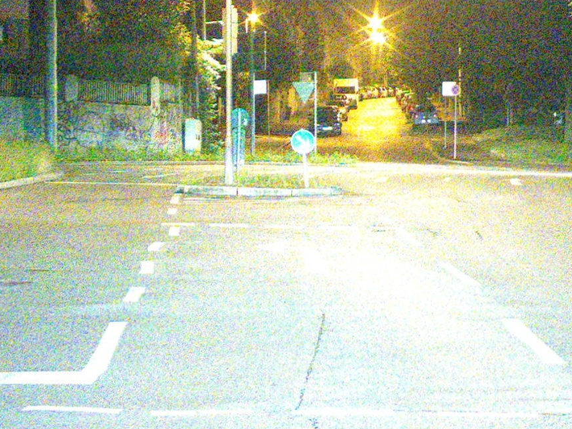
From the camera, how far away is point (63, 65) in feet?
229

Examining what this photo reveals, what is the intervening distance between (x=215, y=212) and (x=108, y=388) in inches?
770

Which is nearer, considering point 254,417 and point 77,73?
point 254,417

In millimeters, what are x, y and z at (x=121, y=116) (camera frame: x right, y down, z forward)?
(-5134, -3047, 71221)

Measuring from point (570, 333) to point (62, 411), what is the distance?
17.5 feet

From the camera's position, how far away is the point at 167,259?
74.0ft

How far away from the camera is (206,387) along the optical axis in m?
12.8

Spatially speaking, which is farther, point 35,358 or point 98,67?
point 98,67

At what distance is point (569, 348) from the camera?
48.5 ft

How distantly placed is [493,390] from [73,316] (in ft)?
16.2

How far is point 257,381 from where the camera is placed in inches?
512

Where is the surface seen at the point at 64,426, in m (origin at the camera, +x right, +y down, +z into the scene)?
(-1.07, 1.02, 11.10)

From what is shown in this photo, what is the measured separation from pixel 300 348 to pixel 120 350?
115 cm

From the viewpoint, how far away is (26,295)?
18.5m

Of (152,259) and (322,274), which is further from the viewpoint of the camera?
(152,259)

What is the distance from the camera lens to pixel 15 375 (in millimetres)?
13077

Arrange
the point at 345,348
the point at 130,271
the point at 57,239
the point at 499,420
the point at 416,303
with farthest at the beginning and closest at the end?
the point at 57,239, the point at 130,271, the point at 416,303, the point at 345,348, the point at 499,420

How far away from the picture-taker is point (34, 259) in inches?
889

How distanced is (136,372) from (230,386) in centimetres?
68

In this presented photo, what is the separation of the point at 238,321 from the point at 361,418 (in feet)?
16.8

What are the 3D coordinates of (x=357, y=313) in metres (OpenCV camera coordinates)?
(0.54, 0.74, 17.11)

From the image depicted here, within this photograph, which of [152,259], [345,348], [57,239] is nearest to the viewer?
[345,348]

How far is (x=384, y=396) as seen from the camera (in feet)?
40.3
